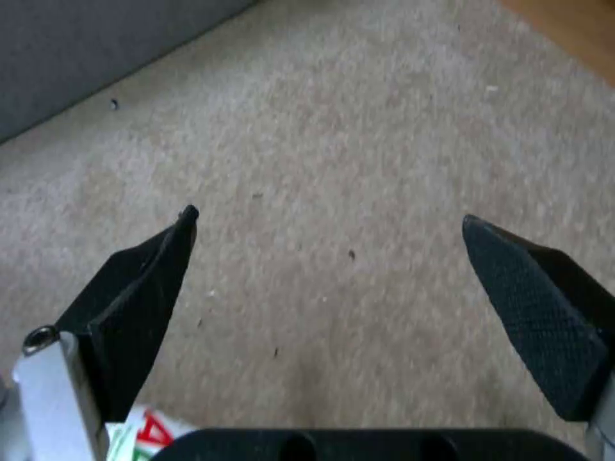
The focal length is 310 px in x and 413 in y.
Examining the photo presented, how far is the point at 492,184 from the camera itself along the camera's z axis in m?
0.231

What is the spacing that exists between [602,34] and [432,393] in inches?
11.72

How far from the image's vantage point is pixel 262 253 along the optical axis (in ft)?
0.764

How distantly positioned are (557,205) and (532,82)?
0.358 ft

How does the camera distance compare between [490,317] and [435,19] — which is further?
[435,19]

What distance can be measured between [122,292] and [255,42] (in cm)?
35.1

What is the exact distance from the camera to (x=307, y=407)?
7.03 inches

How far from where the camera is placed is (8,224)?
289 millimetres

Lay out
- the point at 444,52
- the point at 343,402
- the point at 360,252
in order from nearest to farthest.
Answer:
1. the point at 343,402
2. the point at 360,252
3. the point at 444,52

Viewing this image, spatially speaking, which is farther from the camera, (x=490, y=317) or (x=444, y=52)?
(x=444, y=52)

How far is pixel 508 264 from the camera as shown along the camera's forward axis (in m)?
0.095

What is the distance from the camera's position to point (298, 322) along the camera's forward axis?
0.667 feet

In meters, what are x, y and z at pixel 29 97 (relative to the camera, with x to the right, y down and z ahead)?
(-0.308, -0.110, 0.339)

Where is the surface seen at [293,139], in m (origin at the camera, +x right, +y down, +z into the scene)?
(-0.013, -0.062, 0.287)

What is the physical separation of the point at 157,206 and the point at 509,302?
0.265 m

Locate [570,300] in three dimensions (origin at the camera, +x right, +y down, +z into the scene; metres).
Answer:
(0.064, 0.013, 0.074)

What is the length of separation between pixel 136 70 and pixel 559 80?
45.4cm

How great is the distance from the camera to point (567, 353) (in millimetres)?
74

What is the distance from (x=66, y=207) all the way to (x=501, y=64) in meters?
0.426

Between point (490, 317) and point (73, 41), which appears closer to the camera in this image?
point (490, 317)

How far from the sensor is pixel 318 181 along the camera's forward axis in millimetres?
258

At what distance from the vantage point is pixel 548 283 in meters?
0.080

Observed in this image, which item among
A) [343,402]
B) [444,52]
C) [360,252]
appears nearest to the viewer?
[343,402]
